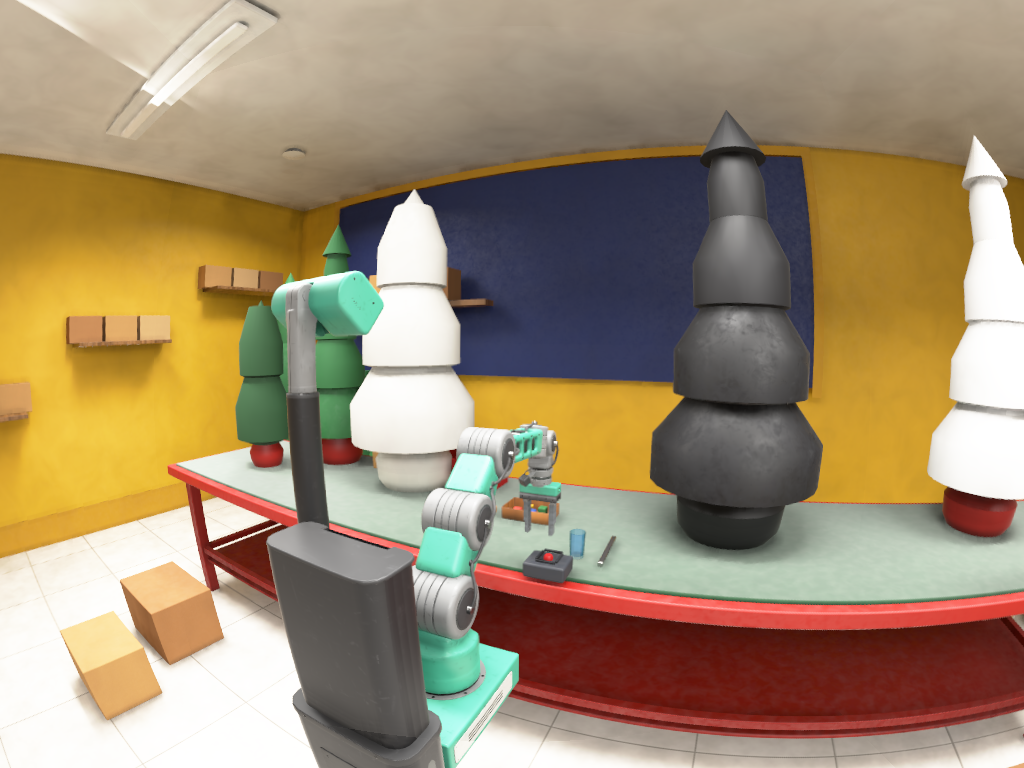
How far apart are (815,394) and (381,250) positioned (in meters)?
3.087

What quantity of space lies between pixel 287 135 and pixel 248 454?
7.818 ft

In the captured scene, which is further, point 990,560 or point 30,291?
point 30,291

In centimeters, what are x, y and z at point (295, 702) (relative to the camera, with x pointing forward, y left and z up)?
(51.9, 32.8, -48.3)

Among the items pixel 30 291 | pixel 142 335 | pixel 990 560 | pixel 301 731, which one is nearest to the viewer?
pixel 990 560

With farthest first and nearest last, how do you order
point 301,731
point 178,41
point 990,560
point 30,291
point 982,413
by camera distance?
1. point 30,291
2. point 178,41
3. point 301,731
4. point 982,413
5. point 990,560

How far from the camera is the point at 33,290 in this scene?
2.118 metres

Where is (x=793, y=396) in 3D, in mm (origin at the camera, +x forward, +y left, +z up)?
(1241, -881, -39)

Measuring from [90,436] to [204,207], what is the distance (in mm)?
2461

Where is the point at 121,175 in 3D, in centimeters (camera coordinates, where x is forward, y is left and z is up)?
(270.5, 348.7, 186.2)

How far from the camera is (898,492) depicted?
267.9cm

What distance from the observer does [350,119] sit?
108.64 inches

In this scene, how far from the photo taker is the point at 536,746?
138.9 centimetres

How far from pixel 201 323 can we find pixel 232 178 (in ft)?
4.772

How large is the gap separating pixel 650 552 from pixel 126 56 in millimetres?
3469

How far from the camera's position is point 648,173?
3262 mm

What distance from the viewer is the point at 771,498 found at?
3.899 feet

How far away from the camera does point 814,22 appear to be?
1.375 metres

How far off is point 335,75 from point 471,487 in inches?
103.67

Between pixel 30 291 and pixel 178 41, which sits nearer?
pixel 178 41

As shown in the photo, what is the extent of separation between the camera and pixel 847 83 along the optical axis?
1786 mm

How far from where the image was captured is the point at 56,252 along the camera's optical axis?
89.32 inches
